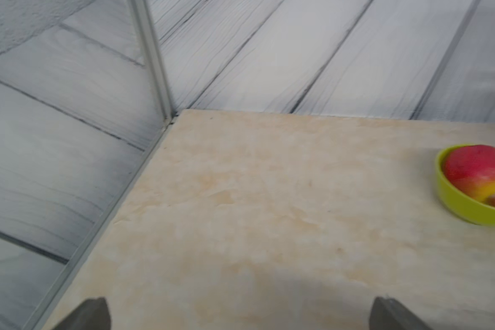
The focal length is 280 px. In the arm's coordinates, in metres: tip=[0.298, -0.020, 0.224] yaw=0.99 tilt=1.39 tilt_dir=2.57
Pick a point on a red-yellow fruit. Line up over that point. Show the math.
Red-yellow fruit: at (478, 168)
Spot straight below the gripper: below the image
Offset right in the image ≈ 0.275 m
Offset up in the image ≈ 0.195 m
Image right, in the arm's axes = (cos(yaw), sin(yaw)) = (cos(0.99), sin(0.99)) = (0.549, 0.836)
Image up, in the arm's axes = (-sin(yaw), cos(yaw)) = (-0.836, 0.549)
Move = offset right × image right + offset up × image up = 0.275 × (0.549, 0.836) + 0.195 × (-0.836, 0.549) = (-0.012, 0.337) m
Target = tip + move = (0.298, -0.020) + (-0.012, 0.337) = (0.286, 0.317) m
Length of the move = √((-0.012)² + 0.337²) = 0.337 m
Already lined up (within 0.02 m)? 0.337 ≥ 0.02, so no
